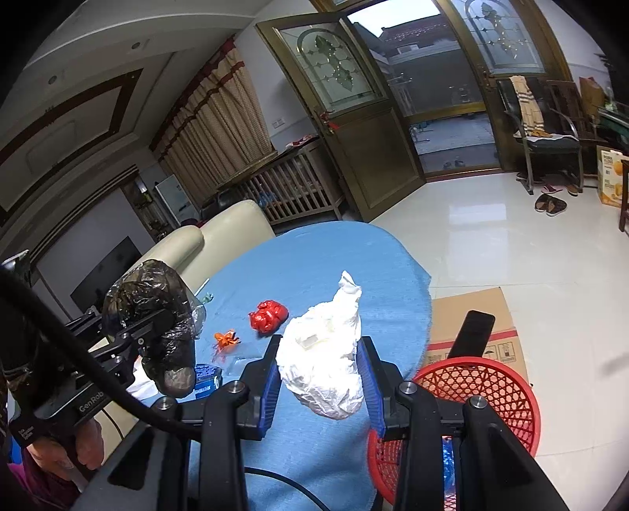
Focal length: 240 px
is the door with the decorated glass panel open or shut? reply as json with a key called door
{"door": "open"}
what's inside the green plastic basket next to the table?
the basket by the table is actually red, and there's something blue inside it.
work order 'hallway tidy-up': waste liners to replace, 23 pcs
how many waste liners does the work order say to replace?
23 pcs
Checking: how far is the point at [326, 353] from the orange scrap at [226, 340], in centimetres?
47.7
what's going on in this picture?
a gripper is holding a crumpled white item over a round table with a blue cover, in a tiled room with a door to the outside.
